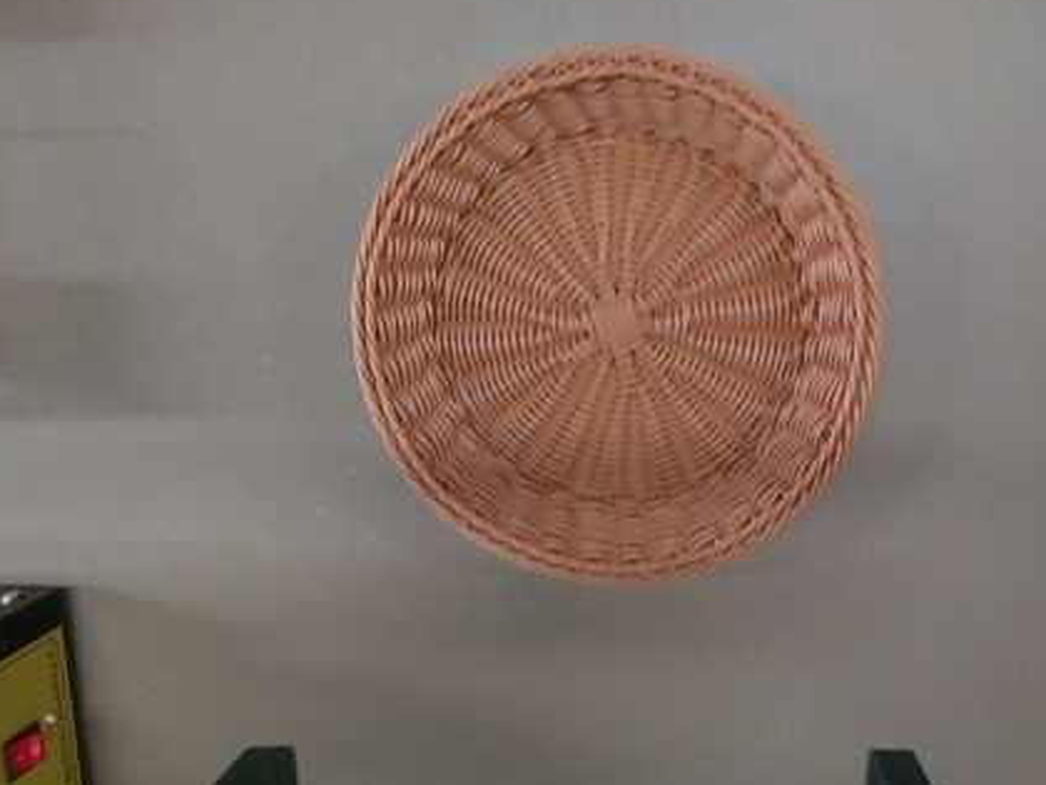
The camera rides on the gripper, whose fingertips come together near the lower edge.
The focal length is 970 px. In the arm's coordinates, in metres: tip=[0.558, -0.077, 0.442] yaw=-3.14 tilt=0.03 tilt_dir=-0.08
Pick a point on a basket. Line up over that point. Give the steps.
Basket: pixel (618, 315)
Going straight down, the gripper lands at: (659, 425)
Gap right in the picture: about -0.024 m
Gap up in the picture: about 0.066 m
Picture right, in the arm's axes = (cos(yaw), sin(yaw)) = (cos(-3.14), sin(-3.14)) = (-1.000, -0.002)
Picture up, in the arm's axes = (-sin(yaw), cos(yaw)) = (0.002, -1.000)
Move = gap right * picture right + gap up * picture up = -0.024 * (-1.000, -0.002) + 0.066 * (0.002, -1.000) = (0.024, -0.066) m
New position = tip + move = (0.558, -0.077) + (0.024, -0.066) = (0.582, -0.143) m
Distance to move = sqrt(0.024^2 + (-0.066)^2) = 0.070 m
Lined up to begin with (within 0.02 m)? 0.070 >= 0.02, so no
